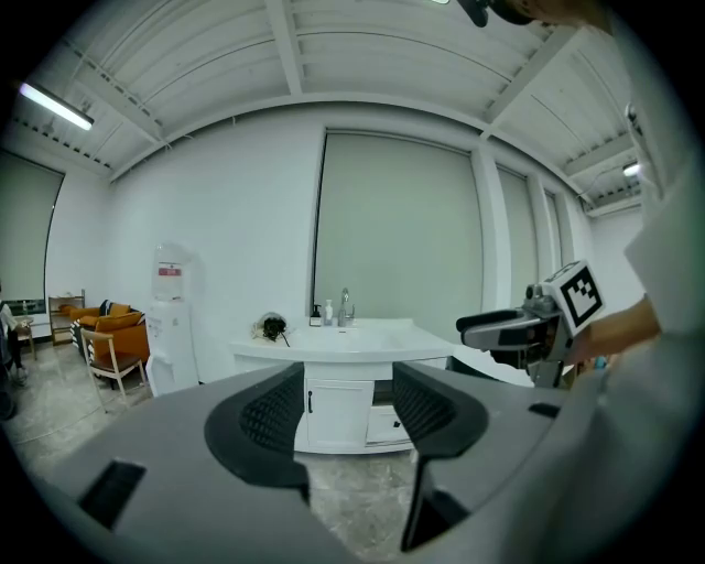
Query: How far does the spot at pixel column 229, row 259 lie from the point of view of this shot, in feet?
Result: 3.7 ft or so.
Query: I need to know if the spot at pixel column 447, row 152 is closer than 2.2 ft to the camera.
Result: No.
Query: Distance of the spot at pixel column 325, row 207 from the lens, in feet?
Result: About 4.4 ft.
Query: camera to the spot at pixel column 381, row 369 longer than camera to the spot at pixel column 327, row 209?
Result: No.
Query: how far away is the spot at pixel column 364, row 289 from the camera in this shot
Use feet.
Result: It's about 4.3 ft away.
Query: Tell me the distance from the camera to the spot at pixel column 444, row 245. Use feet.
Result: Maybe 4.5 ft.
